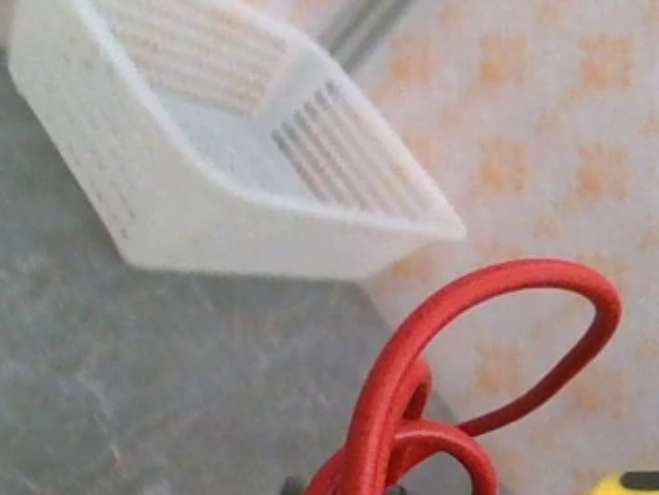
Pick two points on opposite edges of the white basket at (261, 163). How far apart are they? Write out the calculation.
Physical size ~ 32.1 cm
Edge pixels: (11, 39), (409, 251)
Size in the image = sqrt((409 - 11)**2 + (251 - 39)**2) = 451 px
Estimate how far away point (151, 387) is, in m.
0.460
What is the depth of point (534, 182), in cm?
73.2
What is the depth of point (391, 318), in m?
0.755
